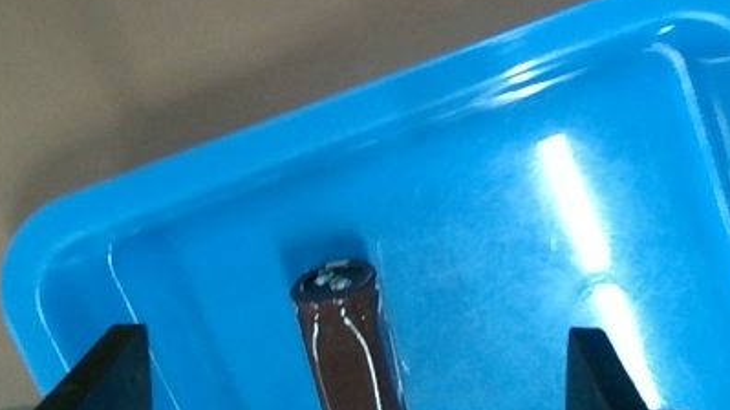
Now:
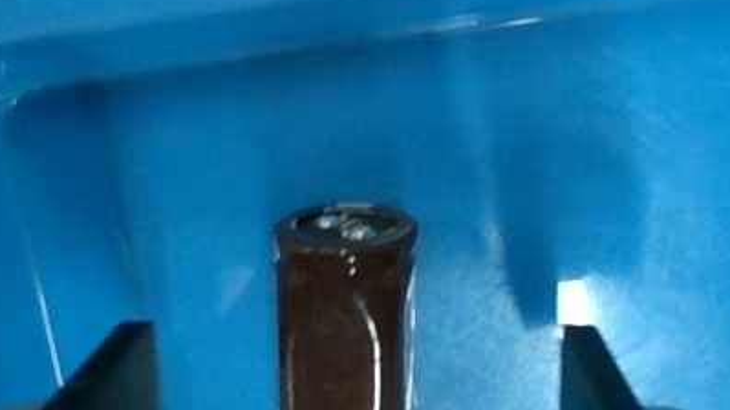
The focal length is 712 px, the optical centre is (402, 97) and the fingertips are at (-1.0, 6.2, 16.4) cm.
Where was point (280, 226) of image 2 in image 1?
[294, 289]
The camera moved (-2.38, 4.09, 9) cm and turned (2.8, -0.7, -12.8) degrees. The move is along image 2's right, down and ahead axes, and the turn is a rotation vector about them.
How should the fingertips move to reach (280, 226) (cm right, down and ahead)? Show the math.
Match in image 1: (294, 289)
Lens distortion: small
Corrected for the turn = (294, 289) rotated by (-2.8, 0.7, 12.8) degrees = (257, 298)
Parallax in y = 298 - 226 = 72 px
Pixels from centre = 298 - 97 = 201 px
Depth = (focal length * move down - pixels from centre * move ahead) / parallax = (712 * 4.09 - 201 * 9) / 72 = (2912.08 - 1809) / 72 = 1103.08 / 72 = 15.3 cm
Right of the camera = (x - centre x) * depth / focal length = (280 - 402) * 15.3 / 712 = -2.6 cm
Down from the camera = (y - centre y) * depth / focal length = (226 - 97) * 15.3 / 712 = 2.8 cm
Offset = (right, down, depth) - fingertips = (-2.6, 2.8, 15.3) - (-1.0, 6.2, 16.4) = (-1.6, -3.4, -1.1) cm
Between the fingers? no
